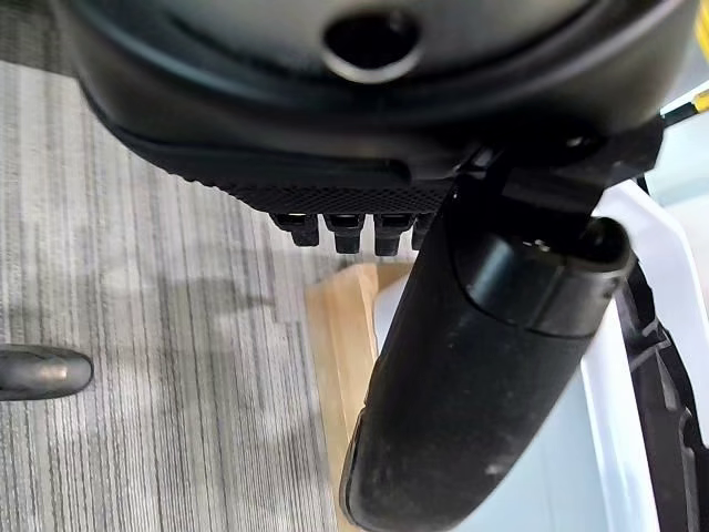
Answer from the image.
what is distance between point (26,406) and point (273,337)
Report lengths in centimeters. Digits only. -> 31
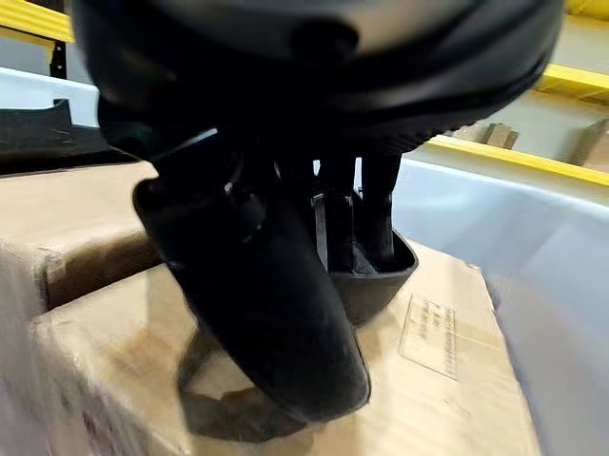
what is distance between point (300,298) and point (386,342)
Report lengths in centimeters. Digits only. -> 10
